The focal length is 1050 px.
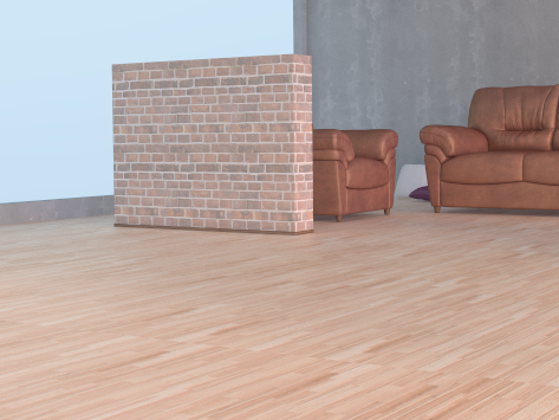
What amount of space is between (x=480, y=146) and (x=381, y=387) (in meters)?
5.82

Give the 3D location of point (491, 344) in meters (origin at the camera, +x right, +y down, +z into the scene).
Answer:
(0.58, 0.37, 2.86)

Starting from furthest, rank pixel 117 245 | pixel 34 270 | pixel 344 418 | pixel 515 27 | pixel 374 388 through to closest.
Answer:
1. pixel 515 27
2. pixel 117 245
3. pixel 34 270
4. pixel 374 388
5. pixel 344 418

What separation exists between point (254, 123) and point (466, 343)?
355cm

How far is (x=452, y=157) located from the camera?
25.1 feet

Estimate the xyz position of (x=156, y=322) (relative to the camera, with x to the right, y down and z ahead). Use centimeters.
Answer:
(-38, 35, 331)

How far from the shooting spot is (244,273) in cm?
444

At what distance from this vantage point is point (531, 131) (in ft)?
26.1

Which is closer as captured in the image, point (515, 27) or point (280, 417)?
point (280, 417)

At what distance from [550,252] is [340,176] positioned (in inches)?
85.0

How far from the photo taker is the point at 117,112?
6.86 m

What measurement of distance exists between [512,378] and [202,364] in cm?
77

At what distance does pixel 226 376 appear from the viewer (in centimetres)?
255

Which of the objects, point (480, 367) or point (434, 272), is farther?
point (434, 272)

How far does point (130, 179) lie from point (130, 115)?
0.41m

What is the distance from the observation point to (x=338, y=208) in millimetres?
6993

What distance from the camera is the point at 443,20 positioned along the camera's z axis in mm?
9469

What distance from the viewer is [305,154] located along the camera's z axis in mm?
6212

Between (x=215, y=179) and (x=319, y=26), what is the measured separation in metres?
4.17

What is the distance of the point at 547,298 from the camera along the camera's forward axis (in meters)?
3.64

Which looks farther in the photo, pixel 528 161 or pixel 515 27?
pixel 515 27

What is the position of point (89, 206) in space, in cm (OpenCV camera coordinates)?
(-141, -3, 788)

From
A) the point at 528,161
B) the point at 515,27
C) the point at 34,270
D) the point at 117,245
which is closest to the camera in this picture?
the point at 34,270
